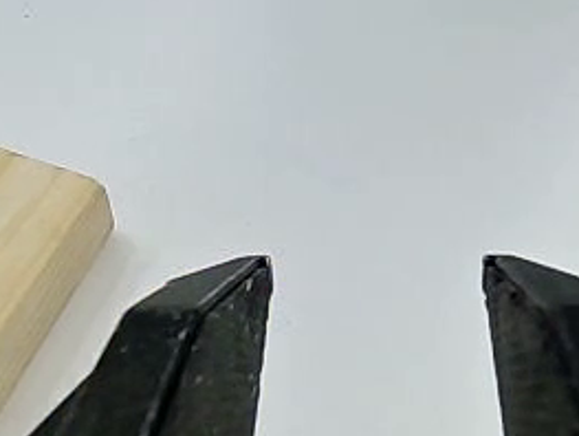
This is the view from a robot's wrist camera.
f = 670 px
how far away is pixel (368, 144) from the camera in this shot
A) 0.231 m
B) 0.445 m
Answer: A
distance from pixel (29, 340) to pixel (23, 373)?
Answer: 0.008 m
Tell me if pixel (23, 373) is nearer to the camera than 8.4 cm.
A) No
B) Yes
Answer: A
